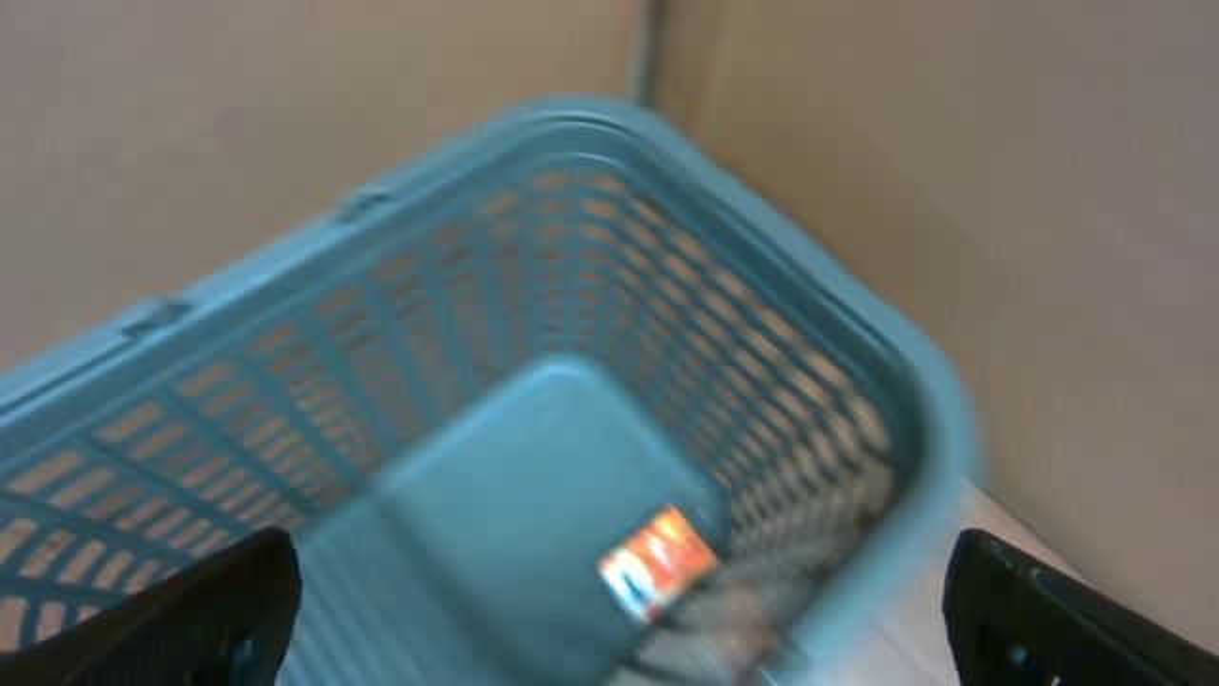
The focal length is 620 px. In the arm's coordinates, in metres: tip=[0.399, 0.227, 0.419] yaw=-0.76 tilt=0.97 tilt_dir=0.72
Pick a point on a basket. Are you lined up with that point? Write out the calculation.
Basket: at (553, 345)
Going straight down, the gripper lands at: (540, 660)
Offset right in the picture ≈ -0.004 m
Offset up in the picture ≈ 0.238 m
Picture right, in the arm's axes = (cos(yaw), sin(yaw)) = (cos(-0.76), sin(-0.76)) = (0.725, -0.689)
Picture up, in the arm's axes = (-sin(yaw), cos(yaw)) = (0.689, 0.725)
Move = offset right × picture right + offset up × picture up = -0.004 × (0.725, -0.689) + 0.238 × (0.689, 0.725) = (0.161, 0.175) m
Goal = tip + move = (0.399, 0.227) + (0.161, 0.175) = (0.560, 0.402) m
Distance to move = √(0.161² + 0.175²) = 0.238 m
Lined up (within 0.02 m)? 0.238 ≥ 0.02, so no
